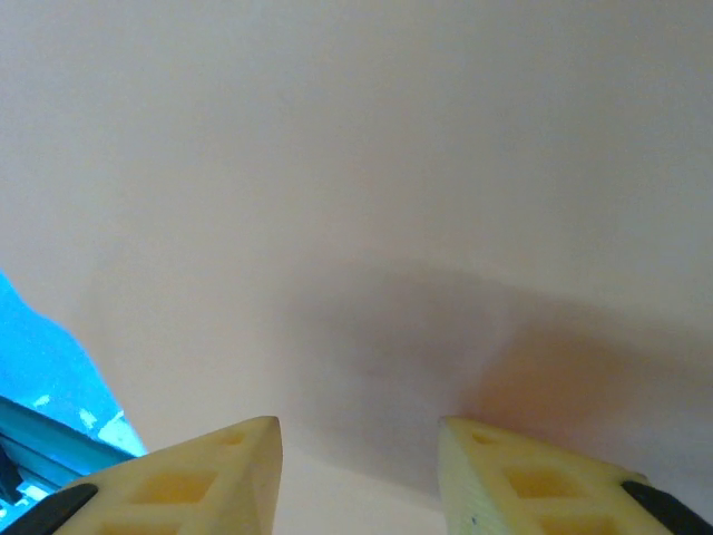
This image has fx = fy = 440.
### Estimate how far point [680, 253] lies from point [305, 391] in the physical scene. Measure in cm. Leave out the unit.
9.1

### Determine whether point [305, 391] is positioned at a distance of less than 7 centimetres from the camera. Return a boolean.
False

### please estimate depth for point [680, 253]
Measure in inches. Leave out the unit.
2.6

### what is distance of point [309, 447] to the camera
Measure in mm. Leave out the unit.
134

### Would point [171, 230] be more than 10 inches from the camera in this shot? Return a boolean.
False

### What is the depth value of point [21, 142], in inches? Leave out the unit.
4.8

